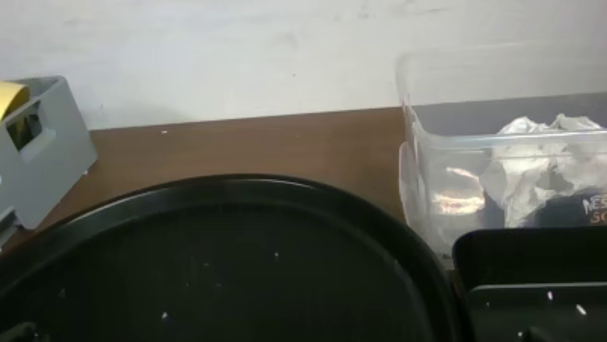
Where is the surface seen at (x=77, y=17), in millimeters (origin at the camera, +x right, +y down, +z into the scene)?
(-284, -193, 597)

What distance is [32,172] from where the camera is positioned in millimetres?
469

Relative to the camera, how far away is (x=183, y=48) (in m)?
0.61

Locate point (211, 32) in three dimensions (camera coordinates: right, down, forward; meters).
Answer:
(-0.114, -0.170, 0.595)

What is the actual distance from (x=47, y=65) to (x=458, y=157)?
22.08 inches

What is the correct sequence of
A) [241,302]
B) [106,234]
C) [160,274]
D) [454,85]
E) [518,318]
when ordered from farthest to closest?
1. [454,85]
2. [106,234]
3. [160,274]
4. [241,302]
5. [518,318]

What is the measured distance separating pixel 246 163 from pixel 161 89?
0.19 metres

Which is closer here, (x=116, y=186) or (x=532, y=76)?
(x=116, y=186)

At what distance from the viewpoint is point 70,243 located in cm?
42.7

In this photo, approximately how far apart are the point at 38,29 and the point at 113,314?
1.433 ft

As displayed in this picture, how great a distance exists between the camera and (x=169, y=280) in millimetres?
373

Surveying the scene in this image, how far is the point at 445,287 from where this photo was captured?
32.2 centimetres

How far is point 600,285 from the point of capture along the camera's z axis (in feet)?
1.07

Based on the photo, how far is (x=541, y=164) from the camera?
1.016 feet

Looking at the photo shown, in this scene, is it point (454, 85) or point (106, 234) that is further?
point (454, 85)

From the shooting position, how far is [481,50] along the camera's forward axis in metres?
0.49

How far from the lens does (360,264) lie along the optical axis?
1.207ft

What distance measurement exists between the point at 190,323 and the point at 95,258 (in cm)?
12.8

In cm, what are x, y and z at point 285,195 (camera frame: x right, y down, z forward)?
(-1.7, 2.2, 45.1)

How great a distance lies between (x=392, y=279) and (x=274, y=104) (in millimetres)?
346

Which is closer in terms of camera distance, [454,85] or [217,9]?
[454,85]

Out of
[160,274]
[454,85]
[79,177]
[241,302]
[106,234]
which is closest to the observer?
[241,302]

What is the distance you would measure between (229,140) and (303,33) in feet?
0.51
